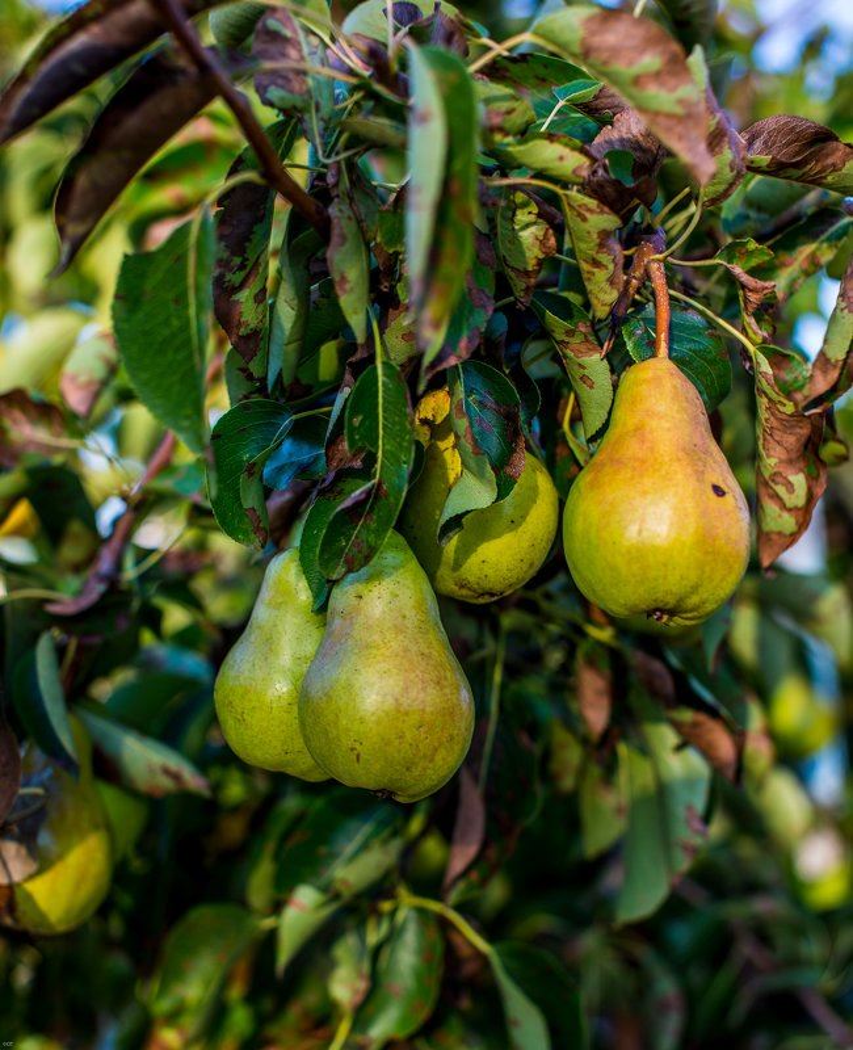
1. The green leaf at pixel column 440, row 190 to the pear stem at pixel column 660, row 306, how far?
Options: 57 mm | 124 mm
124 mm
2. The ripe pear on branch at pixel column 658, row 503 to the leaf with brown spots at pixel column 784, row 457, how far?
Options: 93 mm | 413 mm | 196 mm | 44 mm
93 mm
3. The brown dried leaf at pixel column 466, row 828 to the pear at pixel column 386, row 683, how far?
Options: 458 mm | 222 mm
222 mm
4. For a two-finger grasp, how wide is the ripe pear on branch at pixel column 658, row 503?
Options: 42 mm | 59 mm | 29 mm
59 mm
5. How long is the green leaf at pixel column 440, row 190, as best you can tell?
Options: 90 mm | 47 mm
90 mm
